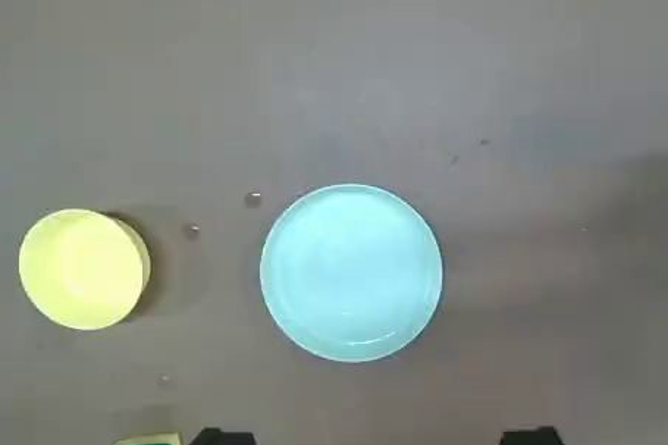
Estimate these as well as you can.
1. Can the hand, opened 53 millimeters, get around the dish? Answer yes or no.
No.
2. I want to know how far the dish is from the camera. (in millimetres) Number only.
582
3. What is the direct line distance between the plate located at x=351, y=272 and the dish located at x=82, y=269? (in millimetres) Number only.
277
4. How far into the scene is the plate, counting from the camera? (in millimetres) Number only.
591
